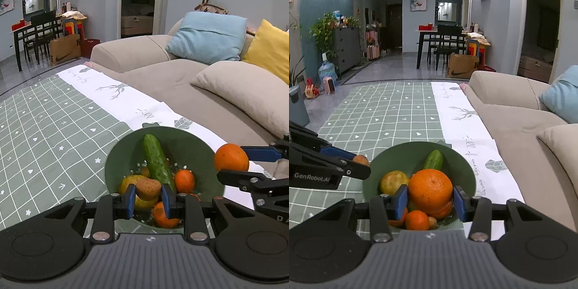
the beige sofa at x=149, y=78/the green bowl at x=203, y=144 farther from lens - the beige sofa
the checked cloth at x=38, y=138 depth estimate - 39.2 cm
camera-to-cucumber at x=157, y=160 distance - 29.1 cm
